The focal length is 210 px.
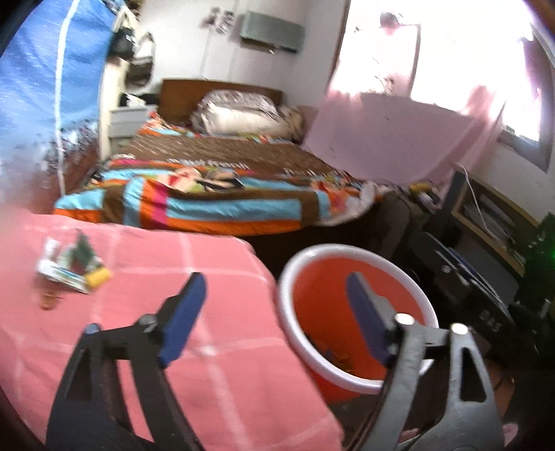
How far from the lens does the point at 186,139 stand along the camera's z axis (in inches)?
53.45

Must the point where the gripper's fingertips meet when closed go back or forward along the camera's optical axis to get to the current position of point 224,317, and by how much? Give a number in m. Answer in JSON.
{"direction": "forward", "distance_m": 0.061}

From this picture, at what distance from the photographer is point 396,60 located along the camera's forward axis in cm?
89.0

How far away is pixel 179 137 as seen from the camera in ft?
4.642

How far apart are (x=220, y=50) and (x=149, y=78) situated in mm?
835

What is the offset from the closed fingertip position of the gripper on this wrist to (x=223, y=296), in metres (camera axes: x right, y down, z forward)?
(-0.054, 0.046, 0.085)

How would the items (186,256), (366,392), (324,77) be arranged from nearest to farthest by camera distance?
(366,392), (186,256), (324,77)

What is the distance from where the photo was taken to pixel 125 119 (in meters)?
1.452

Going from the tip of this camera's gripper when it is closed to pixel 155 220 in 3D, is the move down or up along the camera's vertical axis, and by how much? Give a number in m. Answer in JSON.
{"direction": "up", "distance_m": 0.037}

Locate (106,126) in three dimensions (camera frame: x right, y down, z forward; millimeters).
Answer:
(-1490, -850, 1326)

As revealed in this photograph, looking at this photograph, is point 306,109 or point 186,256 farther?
point 306,109

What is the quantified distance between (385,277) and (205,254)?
327 mm

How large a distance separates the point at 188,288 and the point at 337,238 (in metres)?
0.694

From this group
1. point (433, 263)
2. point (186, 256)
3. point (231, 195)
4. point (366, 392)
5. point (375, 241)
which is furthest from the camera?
point (375, 241)

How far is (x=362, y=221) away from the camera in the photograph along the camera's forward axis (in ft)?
2.485

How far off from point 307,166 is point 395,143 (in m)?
0.552

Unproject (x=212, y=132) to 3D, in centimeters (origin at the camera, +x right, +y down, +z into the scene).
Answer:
(-51.3, -74.0, 162.8)

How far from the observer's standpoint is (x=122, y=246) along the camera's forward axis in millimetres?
228

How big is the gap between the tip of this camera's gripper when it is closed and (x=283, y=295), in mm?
140

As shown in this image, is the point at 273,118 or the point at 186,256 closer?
the point at 186,256

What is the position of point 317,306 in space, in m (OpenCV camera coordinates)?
(0.093, 0.178, 0.415)

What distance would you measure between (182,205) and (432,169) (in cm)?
107.5

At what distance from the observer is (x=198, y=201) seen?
0.554 m

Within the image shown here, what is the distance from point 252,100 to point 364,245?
1.680 metres

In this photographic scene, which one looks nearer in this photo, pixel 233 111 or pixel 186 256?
pixel 186 256

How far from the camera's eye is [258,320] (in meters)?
0.207

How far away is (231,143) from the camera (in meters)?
1.457
